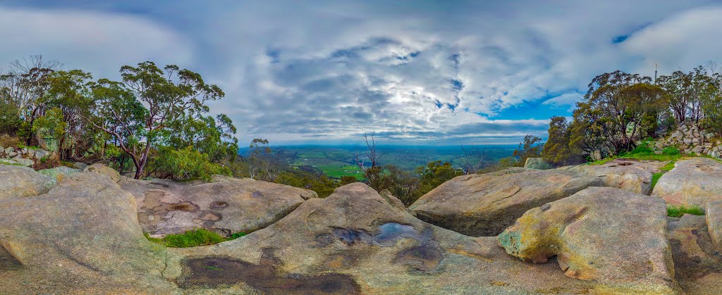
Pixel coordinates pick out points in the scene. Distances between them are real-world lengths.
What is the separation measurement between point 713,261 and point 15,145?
5344 cm

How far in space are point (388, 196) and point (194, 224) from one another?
11445mm

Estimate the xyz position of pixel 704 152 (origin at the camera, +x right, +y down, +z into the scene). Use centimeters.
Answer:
(4118, 59, 3709)

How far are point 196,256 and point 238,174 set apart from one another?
38222mm

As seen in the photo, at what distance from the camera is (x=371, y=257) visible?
12.7 meters

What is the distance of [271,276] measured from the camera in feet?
35.2

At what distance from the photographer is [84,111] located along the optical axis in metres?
34.0

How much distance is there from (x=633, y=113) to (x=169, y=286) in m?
58.5

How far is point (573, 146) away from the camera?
47125mm

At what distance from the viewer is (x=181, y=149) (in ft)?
95.4

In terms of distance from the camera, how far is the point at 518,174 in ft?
66.7

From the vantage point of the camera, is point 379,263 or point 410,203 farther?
point 410,203

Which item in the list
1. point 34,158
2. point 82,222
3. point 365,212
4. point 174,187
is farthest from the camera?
point 34,158

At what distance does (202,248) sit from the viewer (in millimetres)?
12492

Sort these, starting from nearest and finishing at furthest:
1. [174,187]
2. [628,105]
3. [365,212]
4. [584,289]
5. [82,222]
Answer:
[584,289], [82,222], [365,212], [174,187], [628,105]

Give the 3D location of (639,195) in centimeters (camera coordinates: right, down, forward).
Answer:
(1063, 183, 1178)

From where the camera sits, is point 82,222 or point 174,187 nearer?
point 82,222

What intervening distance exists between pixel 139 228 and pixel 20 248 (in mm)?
4066

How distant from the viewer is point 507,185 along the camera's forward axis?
1898cm

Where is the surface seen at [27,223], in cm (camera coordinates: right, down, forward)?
(-1077, 246, 998)

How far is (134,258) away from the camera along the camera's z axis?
33.7 feet

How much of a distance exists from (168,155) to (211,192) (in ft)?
33.1

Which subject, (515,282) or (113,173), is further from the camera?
(113,173)
